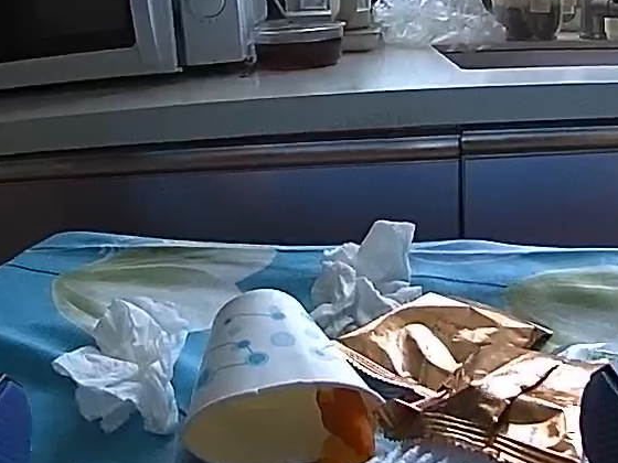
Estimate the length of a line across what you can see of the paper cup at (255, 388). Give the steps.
True size ≈ 7.2 cm
Edges: (209, 339), (319, 456)
Size in the image = √((319 - 209)² + (456 - 339)²) = 161 px
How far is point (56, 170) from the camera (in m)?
0.735
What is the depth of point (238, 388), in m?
0.263
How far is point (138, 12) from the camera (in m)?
0.830
